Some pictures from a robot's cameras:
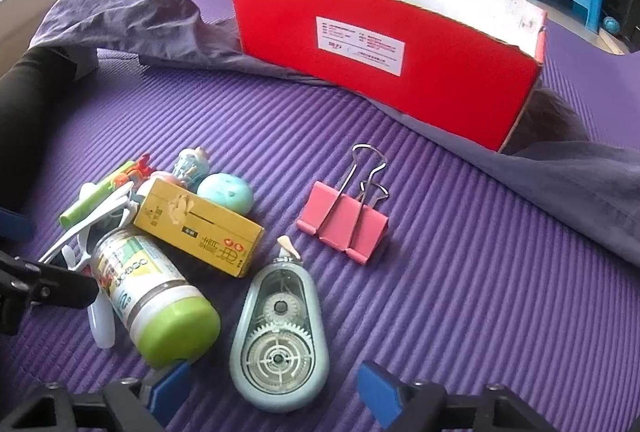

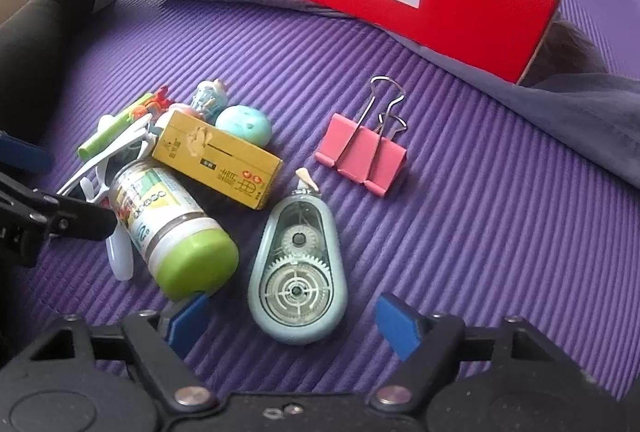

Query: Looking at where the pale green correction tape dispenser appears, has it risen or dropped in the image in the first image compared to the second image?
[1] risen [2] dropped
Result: 2
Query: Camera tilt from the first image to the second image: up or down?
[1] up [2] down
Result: 2
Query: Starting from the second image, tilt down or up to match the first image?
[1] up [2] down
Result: 1
